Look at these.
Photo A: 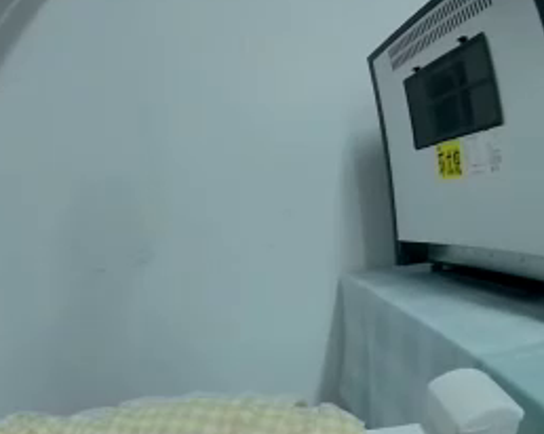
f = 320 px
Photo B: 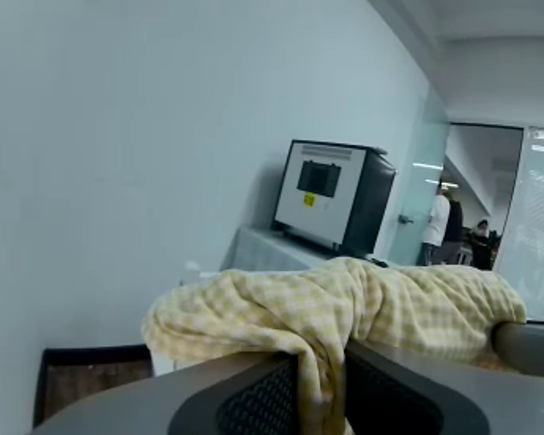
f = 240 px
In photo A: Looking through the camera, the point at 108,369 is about 82.8 cm away.
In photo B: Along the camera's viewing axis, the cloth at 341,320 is 9.1 cm out.
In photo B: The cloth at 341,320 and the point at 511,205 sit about 286.9 cm from each other.
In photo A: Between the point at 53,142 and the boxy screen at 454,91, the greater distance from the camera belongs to the point at 53,142.
